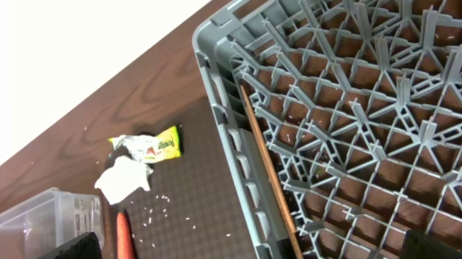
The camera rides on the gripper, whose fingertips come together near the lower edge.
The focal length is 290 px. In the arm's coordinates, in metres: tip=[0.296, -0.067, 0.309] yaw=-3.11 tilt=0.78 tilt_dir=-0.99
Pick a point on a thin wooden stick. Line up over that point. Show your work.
Thin wooden stick: at (272, 176)
Going straight down, the gripper lands at: (367, 224)
Error right in the picture ≈ -0.120 m
Error up in the picture ≈ 0.064 m
Picture right, in the arm's axes = (cos(yaw), sin(yaw)) = (cos(-3.11), sin(-3.11)) = (-1.000, -0.032)
Picture up, in the arm's axes = (-sin(yaw), cos(yaw)) = (0.032, -1.000)
Move = error right × picture right + error up × picture up = -0.120 × (-1.000, -0.032) + 0.064 × (0.032, -1.000) = (0.122, -0.060) m
New position = tip + move = (0.296, -0.067) + (0.122, -0.060) = (0.418, -0.127) m
Length of the move = √(0.122² + (-0.060)²) = 0.136 m
Lined up already (within 0.02 m)? 0.136 ≥ 0.02, so no
